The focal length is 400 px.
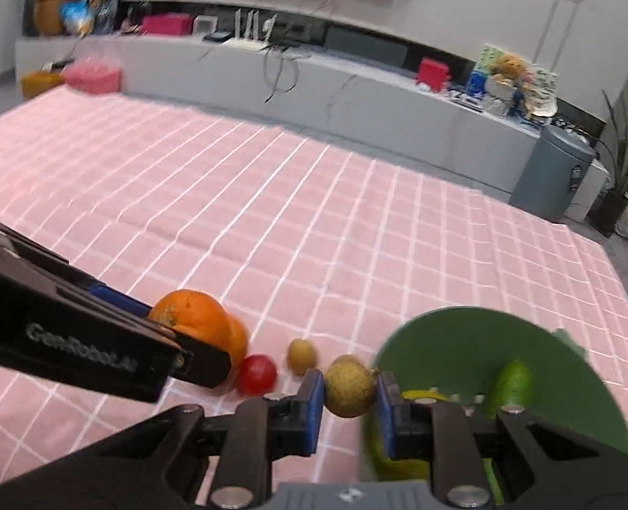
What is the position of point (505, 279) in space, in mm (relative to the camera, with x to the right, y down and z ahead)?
(224, 27, 435)

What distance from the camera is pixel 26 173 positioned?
43.4cm

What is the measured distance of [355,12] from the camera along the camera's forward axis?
1.621 meters

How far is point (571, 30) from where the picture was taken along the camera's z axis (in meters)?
1.363

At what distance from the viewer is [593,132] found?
5.262ft

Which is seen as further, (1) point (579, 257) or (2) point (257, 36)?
(2) point (257, 36)

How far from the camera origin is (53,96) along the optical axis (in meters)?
0.661

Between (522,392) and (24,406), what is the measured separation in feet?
1.162

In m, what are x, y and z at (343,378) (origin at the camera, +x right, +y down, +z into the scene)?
(0.010, 0.044, 0.137)

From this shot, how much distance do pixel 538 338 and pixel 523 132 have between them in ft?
5.119

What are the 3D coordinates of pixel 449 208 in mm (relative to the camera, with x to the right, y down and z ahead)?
(190, -68, 545)

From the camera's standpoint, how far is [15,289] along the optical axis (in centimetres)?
6.4

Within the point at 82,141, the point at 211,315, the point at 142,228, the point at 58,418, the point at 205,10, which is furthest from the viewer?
the point at 205,10

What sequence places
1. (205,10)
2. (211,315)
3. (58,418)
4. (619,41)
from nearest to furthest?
(211,315) < (58,418) < (619,41) < (205,10)

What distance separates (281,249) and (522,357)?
247 millimetres

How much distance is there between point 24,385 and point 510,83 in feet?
6.275

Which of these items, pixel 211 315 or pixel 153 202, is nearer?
pixel 211 315

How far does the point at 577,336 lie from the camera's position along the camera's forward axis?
1.240 feet

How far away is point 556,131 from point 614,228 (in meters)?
0.742

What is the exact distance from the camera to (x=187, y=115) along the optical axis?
25.43 inches

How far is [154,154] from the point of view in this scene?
20.38 inches

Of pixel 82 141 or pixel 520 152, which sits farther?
pixel 520 152

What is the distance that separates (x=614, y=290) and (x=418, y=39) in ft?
5.145
